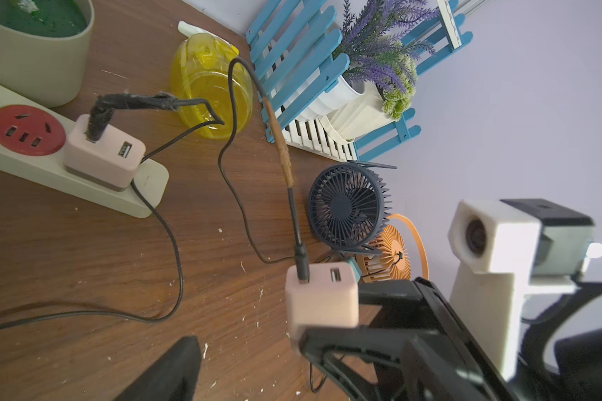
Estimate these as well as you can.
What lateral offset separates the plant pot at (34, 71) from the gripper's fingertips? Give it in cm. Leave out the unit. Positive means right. -19.7
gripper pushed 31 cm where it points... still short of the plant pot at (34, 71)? no
